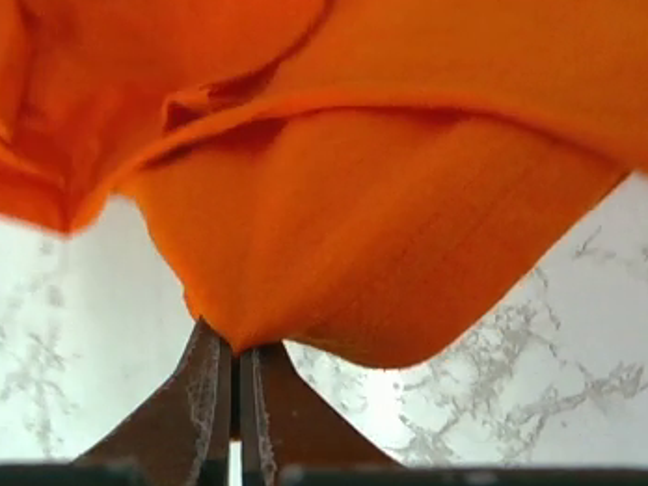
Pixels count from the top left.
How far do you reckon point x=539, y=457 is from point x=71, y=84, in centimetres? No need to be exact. About 27 cm.
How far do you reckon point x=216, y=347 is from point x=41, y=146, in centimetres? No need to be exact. About 25 cm.
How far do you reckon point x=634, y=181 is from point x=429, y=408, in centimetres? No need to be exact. About 13 cm.
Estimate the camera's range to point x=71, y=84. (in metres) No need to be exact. I'd say 0.34 m.
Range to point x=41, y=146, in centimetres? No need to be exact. Somewhere near 33 cm.
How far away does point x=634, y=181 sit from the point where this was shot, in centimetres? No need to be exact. I'd estimate 29 cm.
